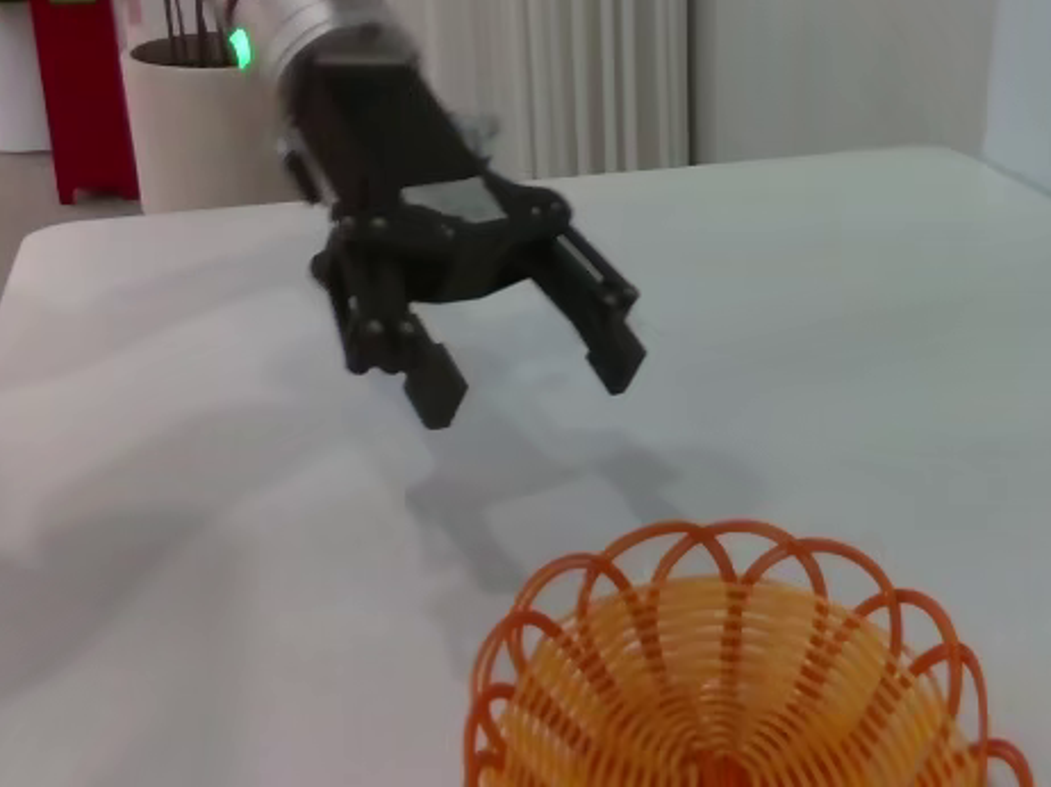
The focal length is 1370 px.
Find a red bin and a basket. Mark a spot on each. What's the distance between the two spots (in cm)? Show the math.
Red bin: at (89, 71), depth: about 282.3 cm
Basket: at (742, 676), depth: about 38.4 cm
Difference in the image plane: about 135.4 cm
Depth difference = 282.3 - 38.4 = 243.9 cm
Straight-line distance = sqrt(difference in the image plane^2 + depth difference^2) = sqrt(135.4^2 + 243.9^2) = 279.0 cm
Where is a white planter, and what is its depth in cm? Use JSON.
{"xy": [199, 114], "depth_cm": 238.7}
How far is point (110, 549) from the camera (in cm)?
48.7
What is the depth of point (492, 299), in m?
0.708
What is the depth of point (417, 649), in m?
0.432
